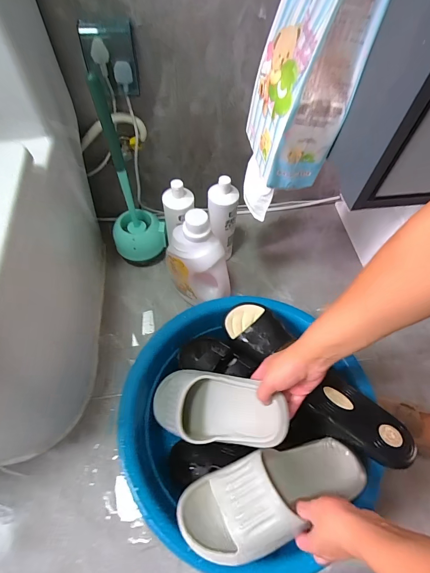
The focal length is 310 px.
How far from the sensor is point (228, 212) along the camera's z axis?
0.761 metres

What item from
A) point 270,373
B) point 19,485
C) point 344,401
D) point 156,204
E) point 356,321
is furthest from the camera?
point 156,204

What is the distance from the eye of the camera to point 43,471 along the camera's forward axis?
2.074 ft

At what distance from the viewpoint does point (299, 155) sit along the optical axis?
1.632 feet

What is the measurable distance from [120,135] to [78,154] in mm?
113

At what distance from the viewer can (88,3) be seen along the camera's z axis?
22.61 inches

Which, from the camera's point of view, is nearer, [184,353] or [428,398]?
[184,353]

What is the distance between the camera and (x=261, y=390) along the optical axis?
428mm

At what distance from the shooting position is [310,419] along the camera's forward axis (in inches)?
23.54

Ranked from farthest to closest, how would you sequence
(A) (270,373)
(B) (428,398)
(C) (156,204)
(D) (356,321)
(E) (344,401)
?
1. (C) (156,204)
2. (B) (428,398)
3. (E) (344,401)
4. (A) (270,373)
5. (D) (356,321)

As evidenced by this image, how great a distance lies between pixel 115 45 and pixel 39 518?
0.921m

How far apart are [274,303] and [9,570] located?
0.680 metres

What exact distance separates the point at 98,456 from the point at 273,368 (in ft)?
1.544

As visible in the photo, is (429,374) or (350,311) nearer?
(350,311)

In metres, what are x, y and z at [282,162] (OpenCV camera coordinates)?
(0.108, -0.199, 0.502)

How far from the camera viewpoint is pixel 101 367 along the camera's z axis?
0.747 meters

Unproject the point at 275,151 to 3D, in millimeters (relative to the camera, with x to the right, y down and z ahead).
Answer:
(93, -210, 487)

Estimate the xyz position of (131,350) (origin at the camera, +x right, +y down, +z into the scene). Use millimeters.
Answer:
(-210, 160, 787)

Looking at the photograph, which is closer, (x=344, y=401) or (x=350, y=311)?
(x=350, y=311)

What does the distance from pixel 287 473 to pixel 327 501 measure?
0.377 feet

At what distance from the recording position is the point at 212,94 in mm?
742

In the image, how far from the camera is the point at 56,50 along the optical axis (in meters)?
0.616

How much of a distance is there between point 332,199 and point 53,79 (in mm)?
834
